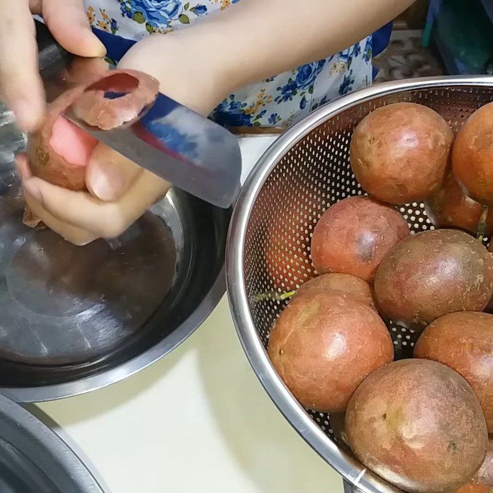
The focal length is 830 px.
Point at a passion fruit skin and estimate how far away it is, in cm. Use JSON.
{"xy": [327, 348], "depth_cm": 46.3}
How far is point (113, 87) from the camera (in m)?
0.473
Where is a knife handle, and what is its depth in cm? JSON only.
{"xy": [50, 52], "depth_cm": 61.7}
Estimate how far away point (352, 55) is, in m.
0.752
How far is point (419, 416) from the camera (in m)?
0.436
